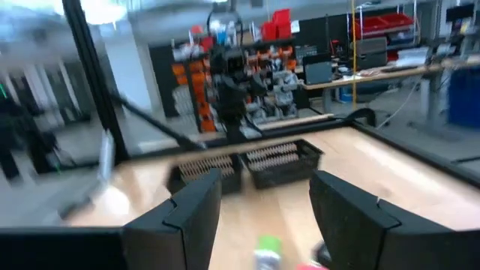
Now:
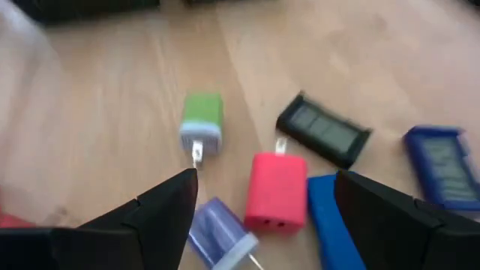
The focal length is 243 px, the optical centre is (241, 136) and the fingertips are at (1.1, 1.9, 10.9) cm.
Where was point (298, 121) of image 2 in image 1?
[324, 253]
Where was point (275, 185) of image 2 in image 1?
out of view
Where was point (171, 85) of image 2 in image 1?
[249, 234]
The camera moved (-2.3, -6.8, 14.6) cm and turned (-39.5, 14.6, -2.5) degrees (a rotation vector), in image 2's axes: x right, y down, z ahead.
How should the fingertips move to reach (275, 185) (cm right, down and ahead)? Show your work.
In image 1: out of view, so can't triangulate
Estimated depth ~ 12.7 cm
Right of the camera = (x - centre x) * depth / focal length = (275 - 241) * 12.7 / 243 = 1.8 cm
Down from the camera = (y - centre y) * depth / focal length = (185 - 136) * 12.7 / 243 = 2.6 cm
Offset = (right, down, depth) - fingertips = (1.8, 2.6, 12.7) - (1.1, 1.9, 10.9) = (0.7, 0.7, 1.8) cm
Between the fingers? maybe
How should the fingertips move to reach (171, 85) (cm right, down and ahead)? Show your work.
In image 1: (249, 234)
Lens distortion: small, but the point shifts too little to triangulate reliably
Estimated depth ~ 20.8 cm
Right of the camera = (x - centre x) * depth / focal length = (171 - 241) * 20.8 / 243 = -6.0 cm
Down from the camera = (y - centre y) * depth / focal length = (85 - 136) * 20.8 / 243 = -4.4 cm
Offset = (right, down, depth) - fingertips = (-6.0, -4.4, 20.8) - (1.1, 1.9, 10.9) = (-7.1, -6.3, 9.9) cm
Between the fingers? no
